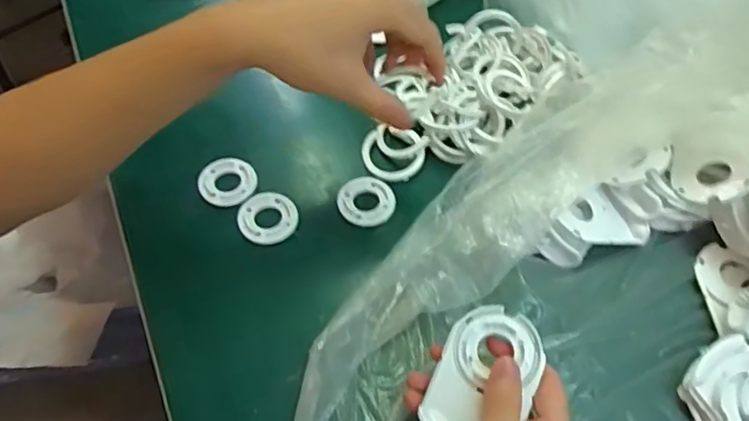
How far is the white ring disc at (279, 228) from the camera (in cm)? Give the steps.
Opposite edges: (236, 218), (298, 218)
True size: about 4.8 cm
Size in pixels = 298 - 236 = 62 px
Focal length: about 590 px
Distance = focal length * true size / size in pixels = 590 * 4.8 / 62 = 45.7 cm
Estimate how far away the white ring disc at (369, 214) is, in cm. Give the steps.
Opposite edges: (336, 201), (396, 201)
True size: about 4.8 cm
Size in pixels = 396 - 336 = 60 px
Distance = focal length * true size / size in pixels = 590 * 4.8 / 60 = 47.2 cm
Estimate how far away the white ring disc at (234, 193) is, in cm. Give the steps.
Opposite edges: (197, 182), (257, 182)
True size: about 4.8 cm
Size in pixels = 257 - 197 = 60 px
Distance = focal length * true size / size in pixels = 590 * 4.8 / 60 = 47.2 cm
